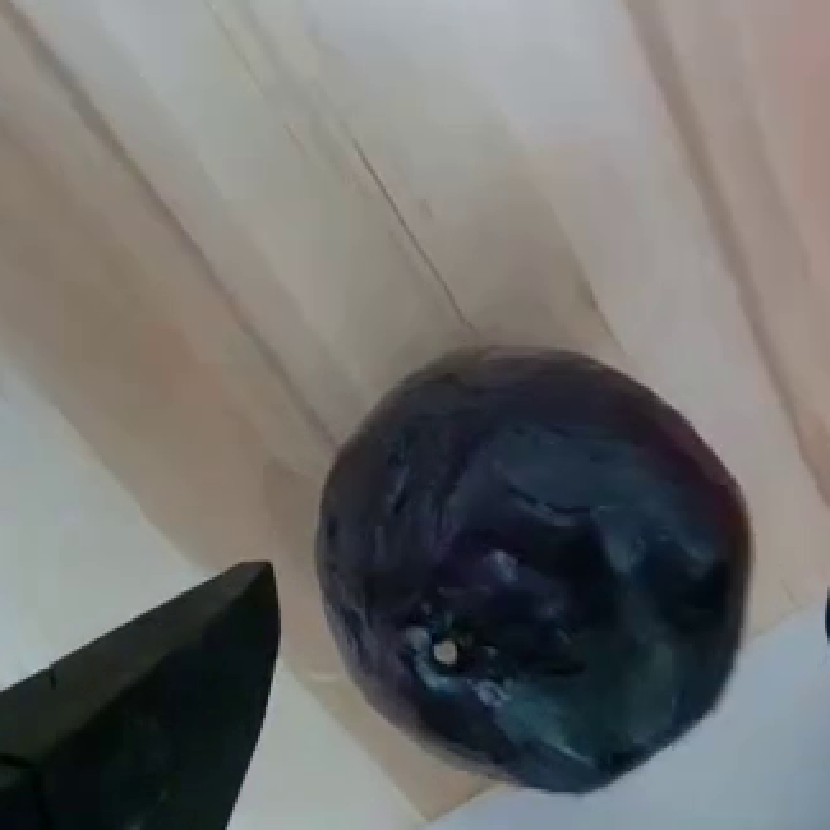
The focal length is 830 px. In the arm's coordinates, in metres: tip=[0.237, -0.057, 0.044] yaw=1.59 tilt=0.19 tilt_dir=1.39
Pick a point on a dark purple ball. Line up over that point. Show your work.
Dark purple ball: pixel (529, 596)
Going straight down, the gripper lands at: (555, 601)
Error right in the image ≈ -0.004 m
Error up in the image ≈ 0.003 m
Image right, in the arm's axes = (cos(yaw), sin(yaw)) = (cos(1.59), sin(1.59)) = (-0.019, 1.000)
Image up, in the arm's axes = (-sin(yaw), cos(yaw)) = (-1.000, -0.019)
Move = error right × image right + error up × image up = -0.004 × (-0.019, 1.000) + 0.003 × (-1.000, -0.019) = (-0.003, -0.004) m
Goal = tip + move = (0.237, -0.057) + (-0.003, -0.004) = (0.234, -0.061) m
Length of the move = √((-0.003)² + (-0.004)²) = 0.005 m
Lined up before the move (within 0.02 m)? 0.005 < 0.02, so yes
